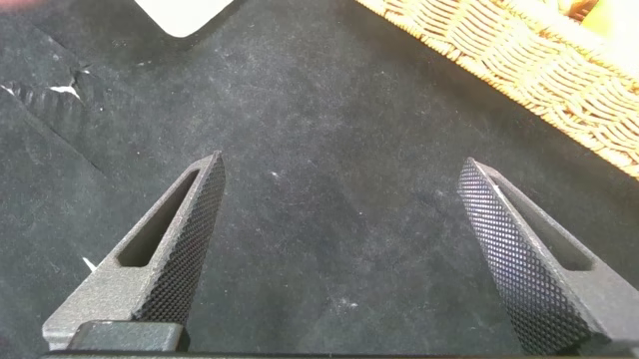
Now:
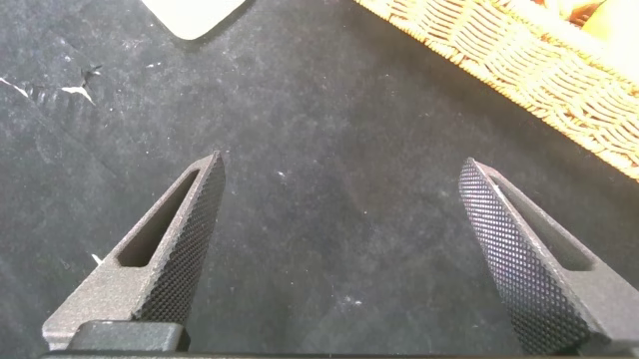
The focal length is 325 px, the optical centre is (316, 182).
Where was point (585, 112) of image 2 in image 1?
[584, 109]
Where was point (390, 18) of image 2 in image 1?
[386, 14]
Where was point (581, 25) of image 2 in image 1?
[580, 20]
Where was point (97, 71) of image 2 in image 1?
[86, 70]
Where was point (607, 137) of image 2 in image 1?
[607, 134]
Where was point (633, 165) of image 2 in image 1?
[633, 163]
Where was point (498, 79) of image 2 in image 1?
[496, 76]
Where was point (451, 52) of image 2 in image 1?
[448, 48]
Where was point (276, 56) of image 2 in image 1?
[269, 53]
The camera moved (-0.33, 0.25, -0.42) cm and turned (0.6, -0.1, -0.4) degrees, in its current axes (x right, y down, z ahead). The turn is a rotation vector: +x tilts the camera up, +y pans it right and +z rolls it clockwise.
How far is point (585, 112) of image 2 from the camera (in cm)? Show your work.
Same point in image 1: (584, 109)
Lens distortion: small
With the camera's turn undone = (584, 109) rotated by (-0.6, 0.1, 0.4) degrees = (585, 114)
Parallax in y = 114 - 112 = 2 px, too small to triangulate
Depth by eye ≈ 19.9 cm
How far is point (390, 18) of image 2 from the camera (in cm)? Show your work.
Same point in image 1: (386, 14)
Lens distortion: small
With the camera's turn undone = (386, 14) rotated by (-0.6, 0.1, 0.4) degrees = (387, 19)
Parallax in x = 387 - 390 = -3 px, too small to triangulate
Depth by eye ≈ 24.6 cm
